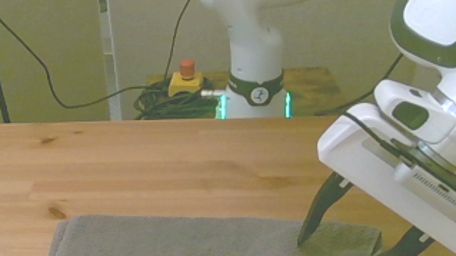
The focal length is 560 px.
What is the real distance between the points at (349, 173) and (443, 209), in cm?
10.3
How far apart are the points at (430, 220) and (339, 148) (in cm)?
12.5
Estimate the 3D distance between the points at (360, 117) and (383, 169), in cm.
6.3
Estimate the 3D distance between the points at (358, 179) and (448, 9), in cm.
18.4
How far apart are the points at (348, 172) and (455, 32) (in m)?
0.167
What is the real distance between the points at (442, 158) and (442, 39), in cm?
11.3
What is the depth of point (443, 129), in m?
0.529
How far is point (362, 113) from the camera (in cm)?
55.6
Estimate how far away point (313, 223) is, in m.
0.623
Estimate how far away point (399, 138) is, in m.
0.552
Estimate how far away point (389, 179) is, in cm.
58.0
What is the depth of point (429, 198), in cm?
57.9
